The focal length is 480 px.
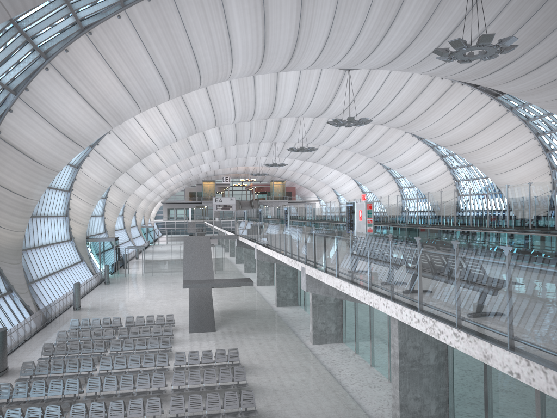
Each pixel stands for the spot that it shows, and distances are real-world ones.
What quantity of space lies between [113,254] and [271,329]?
95.4 ft

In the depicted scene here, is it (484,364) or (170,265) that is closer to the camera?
(484,364)

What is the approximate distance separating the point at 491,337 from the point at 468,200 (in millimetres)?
12229

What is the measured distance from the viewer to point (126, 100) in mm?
27967

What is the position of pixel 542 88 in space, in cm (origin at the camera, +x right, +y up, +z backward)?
(1932, 881, -3529)

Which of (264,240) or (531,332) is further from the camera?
(264,240)

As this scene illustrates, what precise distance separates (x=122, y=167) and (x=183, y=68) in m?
21.1

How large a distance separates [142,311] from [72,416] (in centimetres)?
1692

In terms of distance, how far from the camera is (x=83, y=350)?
2111 cm

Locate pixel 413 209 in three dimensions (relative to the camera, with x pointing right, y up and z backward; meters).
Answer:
(5.75, -0.01, -20.59)

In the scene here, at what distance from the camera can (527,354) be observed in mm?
4629

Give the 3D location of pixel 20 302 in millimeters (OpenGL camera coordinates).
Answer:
(-14850, -5379, -27812)

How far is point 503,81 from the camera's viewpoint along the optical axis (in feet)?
118

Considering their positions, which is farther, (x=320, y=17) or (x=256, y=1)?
(x=320, y=17)

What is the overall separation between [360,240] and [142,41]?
19862mm

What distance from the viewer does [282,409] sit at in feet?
51.7

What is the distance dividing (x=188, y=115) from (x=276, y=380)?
31221 mm

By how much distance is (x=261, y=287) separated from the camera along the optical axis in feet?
140

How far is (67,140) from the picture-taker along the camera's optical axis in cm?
2746

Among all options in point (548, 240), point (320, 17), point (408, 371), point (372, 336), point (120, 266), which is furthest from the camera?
point (120, 266)

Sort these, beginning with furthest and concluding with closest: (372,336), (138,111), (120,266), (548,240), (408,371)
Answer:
(120,266) > (138,111) > (372,336) > (408,371) > (548,240)

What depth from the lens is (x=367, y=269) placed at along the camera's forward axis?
8.74 meters

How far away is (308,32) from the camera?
28.2m
